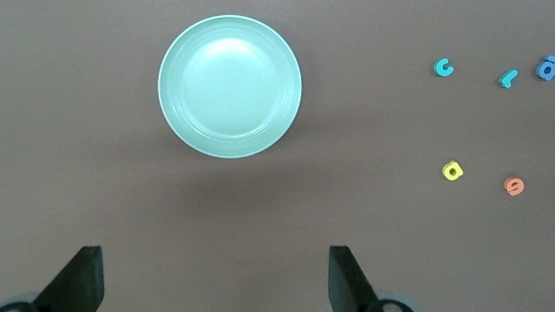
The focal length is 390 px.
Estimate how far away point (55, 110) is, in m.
0.559
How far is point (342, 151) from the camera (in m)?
0.568
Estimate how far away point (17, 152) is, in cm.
56.9
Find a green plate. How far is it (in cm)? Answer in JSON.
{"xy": [230, 77], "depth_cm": 54.6}
